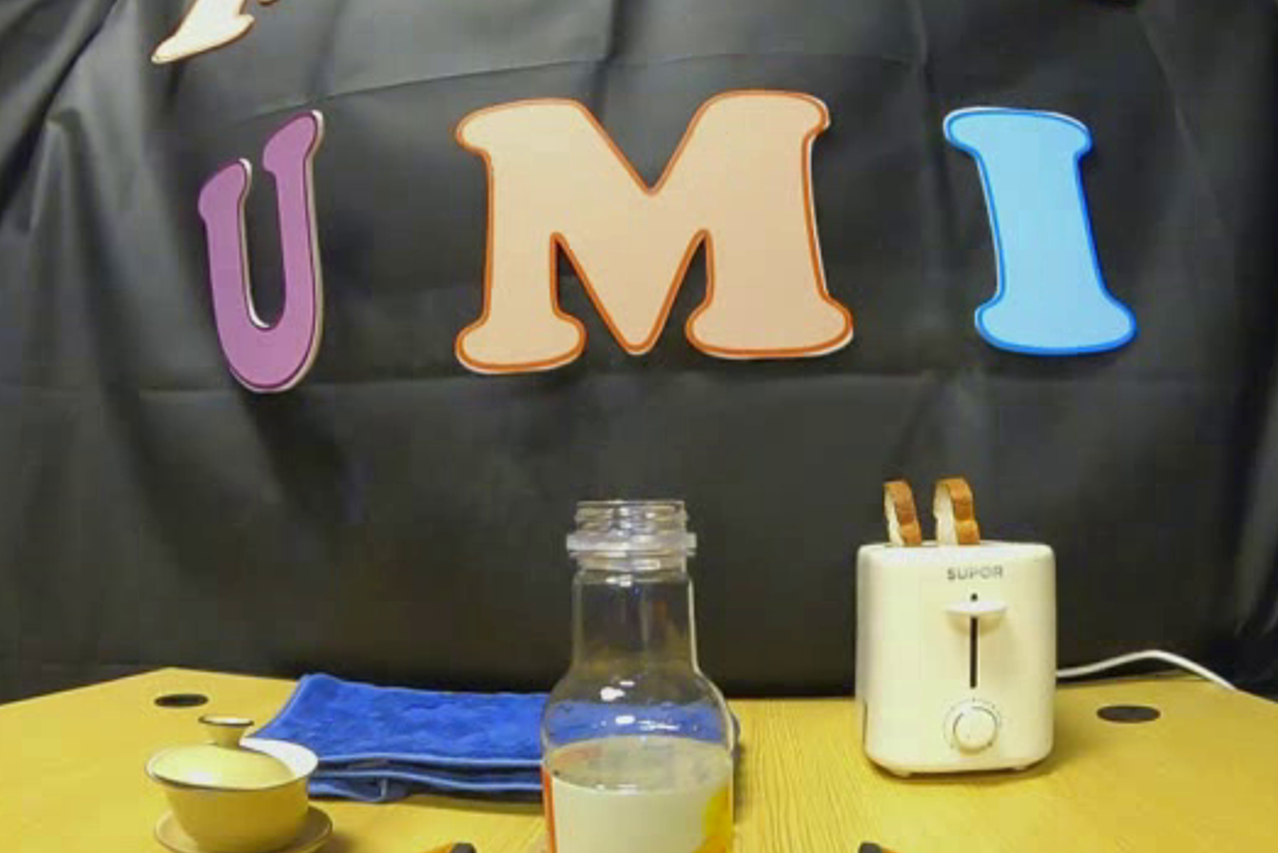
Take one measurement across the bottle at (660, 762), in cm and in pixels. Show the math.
Physical size ≈ 6.0 cm
Edge pixels: (541, 762), (736, 762)
Size in pixels = 736 - 541 = 195 px
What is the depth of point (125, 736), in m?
0.500
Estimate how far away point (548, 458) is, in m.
0.709
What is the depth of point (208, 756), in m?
0.334
